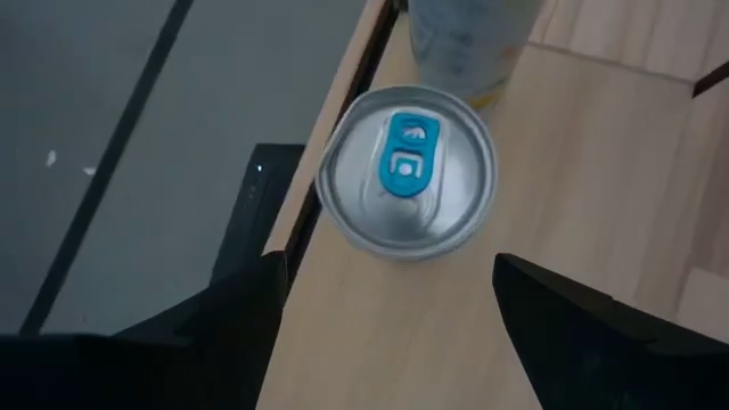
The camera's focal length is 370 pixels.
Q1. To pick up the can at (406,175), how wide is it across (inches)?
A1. 1.8 in

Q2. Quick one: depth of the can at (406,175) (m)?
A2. 0.100 m

